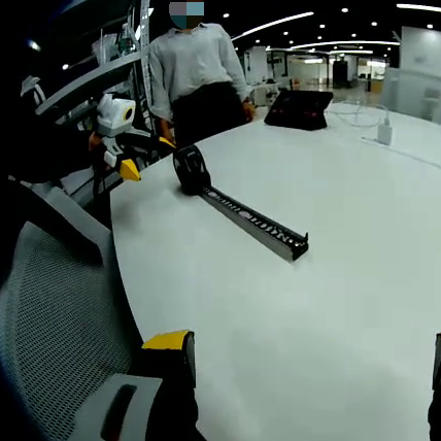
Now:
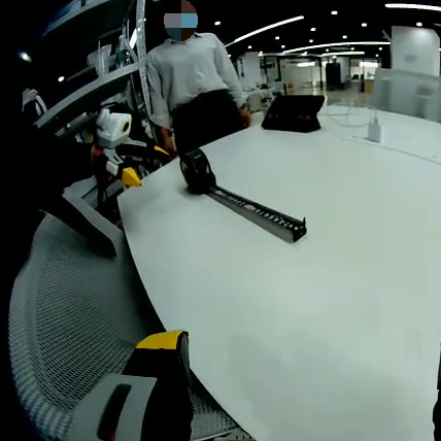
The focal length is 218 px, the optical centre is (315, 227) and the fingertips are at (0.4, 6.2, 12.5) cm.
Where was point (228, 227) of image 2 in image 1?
[220, 234]
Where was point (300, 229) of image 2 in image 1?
[301, 246]
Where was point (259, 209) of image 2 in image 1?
[255, 218]
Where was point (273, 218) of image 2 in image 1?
[271, 230]
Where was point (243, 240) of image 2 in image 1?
[236, 253]
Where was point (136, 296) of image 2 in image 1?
[119, 304]
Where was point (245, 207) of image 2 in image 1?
[240, 214]
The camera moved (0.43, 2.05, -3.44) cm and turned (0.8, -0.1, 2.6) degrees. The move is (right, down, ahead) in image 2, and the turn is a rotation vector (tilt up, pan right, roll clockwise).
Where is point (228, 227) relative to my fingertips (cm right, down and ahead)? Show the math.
In image 1: (220, 234)
Lens distortion: too large to triangulate
Depth ≈ 30.0 cm
Right of the camera ≈ -12.6 cm
Down from the camera ≈ 0.0 cm
From the fingertips = (right, down, depth) − fingertips = (-12.6, 0.0, 30.0) − (0.4, 6.2, 12.5) = (-13.0, -6.2, 17.5) cm
If I closed now, would that point be between the fingertips? no
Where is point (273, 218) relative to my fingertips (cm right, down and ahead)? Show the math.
In image 1: (271, 230)
Lens distortion: small
With the camera's turn undone = (271, 230) rotated by (-0.8, 0.1, -2.6) degrees = (272, 235)
Disparity in y = 235 − 218 = 17 px
Pixels from centre = 235 − 227 = 8 px
Depth = (focal length × move down − pixels from centre × move ahead) ÷ disparity = (218 × 2.05 − 8 × (-3.44)) ÷ 17 = (446.9 − (-27.52)) ÷ 17 = 474.42 ÷ 17 = 27.9 cm
Right of the camera = (x − centre x) × depth ÷ focal length = (273 − 315) × 27.9 ÷ 218 = -5.4 cm
Down from the camera = (y − centre y) × depth ÷ focal length = (218 − 227) × 27.9 ÷ 218 = -1.2 cm
From the fingertips = (right, down, depth) − fingertips = (-5.4, -1.2, 27.9) − (0.4, 6.2, 12.5) = (-5.8, -7.4, 15.4) cm
If I closed now, would that point be between the fingertips? no
